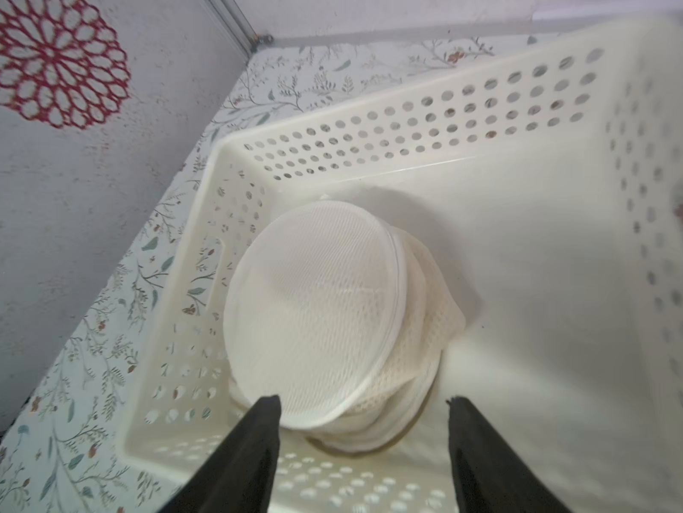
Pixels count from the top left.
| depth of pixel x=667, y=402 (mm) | 142 |
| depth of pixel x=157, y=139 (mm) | 517 |
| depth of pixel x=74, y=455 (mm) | 348 |
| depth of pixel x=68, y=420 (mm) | 375 |
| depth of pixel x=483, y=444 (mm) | 74 |
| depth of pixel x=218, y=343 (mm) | 270 |
